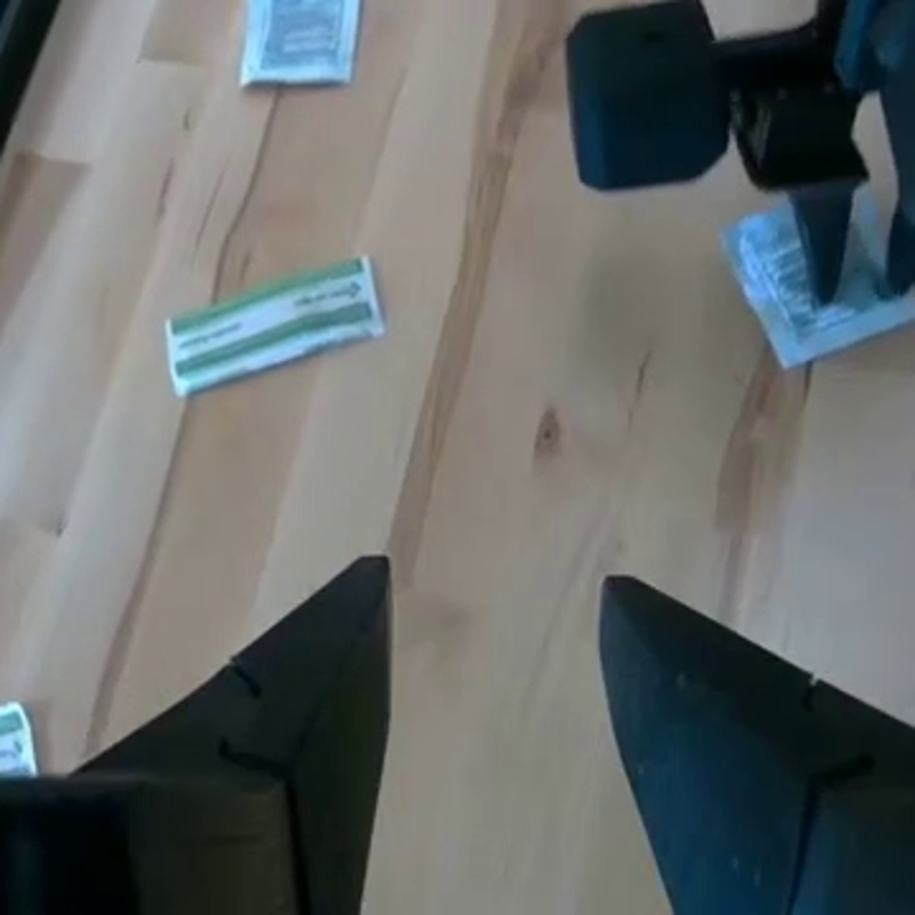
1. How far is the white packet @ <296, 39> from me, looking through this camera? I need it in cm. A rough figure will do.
36 cm or so.
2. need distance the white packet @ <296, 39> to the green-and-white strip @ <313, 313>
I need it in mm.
Approximately 132 mm.
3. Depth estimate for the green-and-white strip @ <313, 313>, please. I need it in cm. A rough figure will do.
I'd estimate 33 cm.
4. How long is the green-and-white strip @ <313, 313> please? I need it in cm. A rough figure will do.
Estimated 9 cm.
